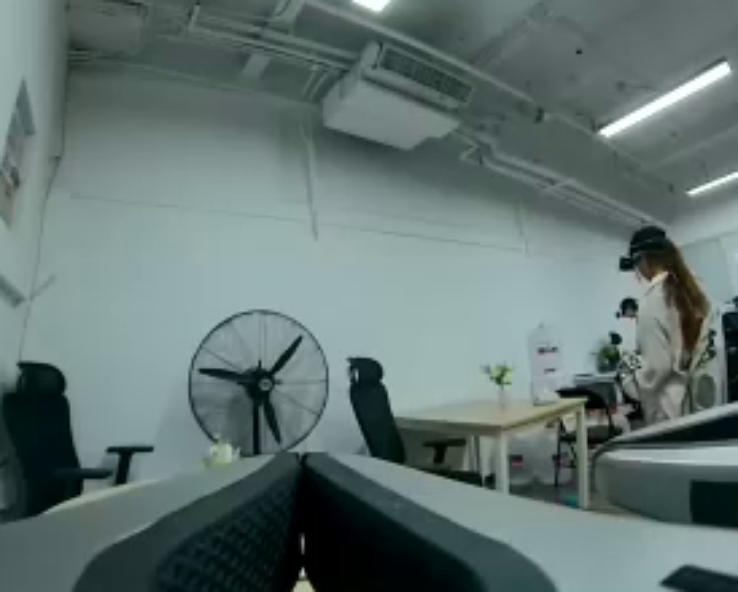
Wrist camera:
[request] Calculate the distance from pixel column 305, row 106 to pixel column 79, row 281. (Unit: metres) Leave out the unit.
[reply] 2.18
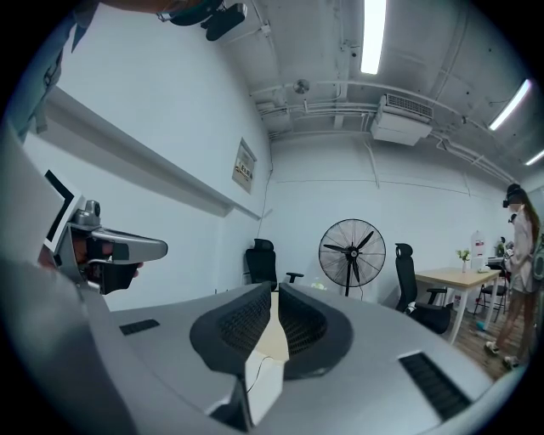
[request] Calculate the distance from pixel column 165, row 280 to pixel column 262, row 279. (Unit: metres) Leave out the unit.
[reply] 0.87
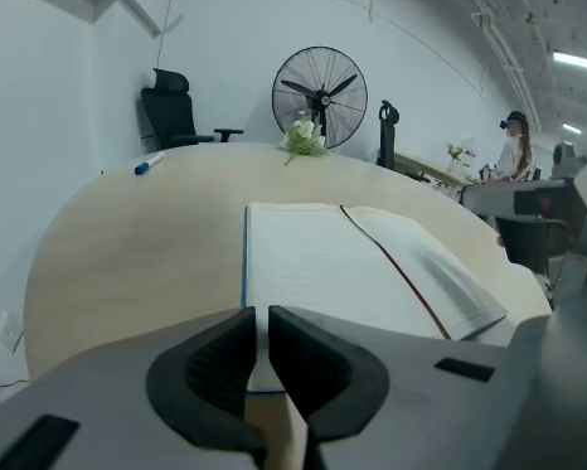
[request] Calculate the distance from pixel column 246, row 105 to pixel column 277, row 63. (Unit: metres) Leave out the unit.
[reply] 0.46
